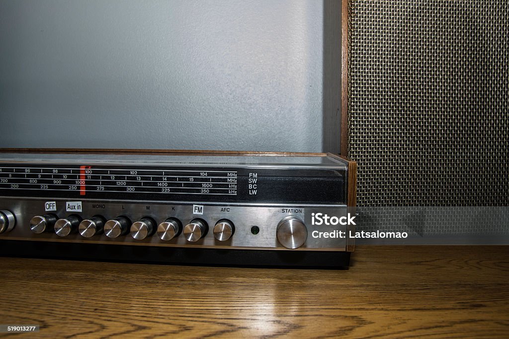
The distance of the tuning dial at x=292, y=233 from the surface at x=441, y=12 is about 13 inches.
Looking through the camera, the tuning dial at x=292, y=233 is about 16 inches away.
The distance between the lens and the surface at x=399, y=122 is 19 inches.
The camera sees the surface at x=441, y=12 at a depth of 19 inches.
